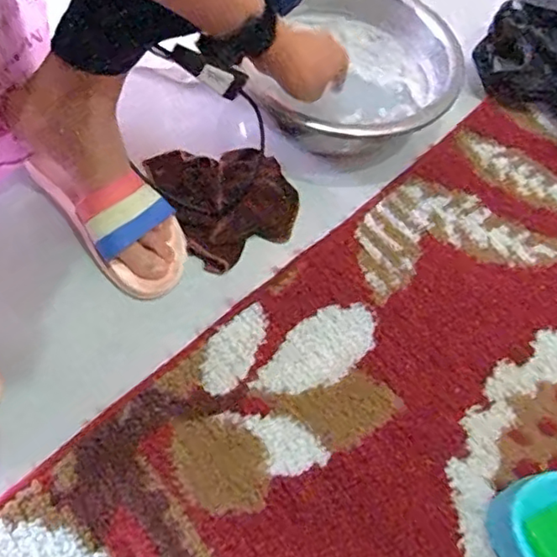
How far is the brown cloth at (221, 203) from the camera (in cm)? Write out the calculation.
Opposite edges: (159, 154), (225, 273)
Real size: about 15.7 cm
Apparent size = sqrt((225 - 159)^2 + (273 - 154)^2) = 136 px
Focal length: about 590 px
Distance = focal length * real size / apparent size = 590 * 15.7 / 136 = 68.1 cm
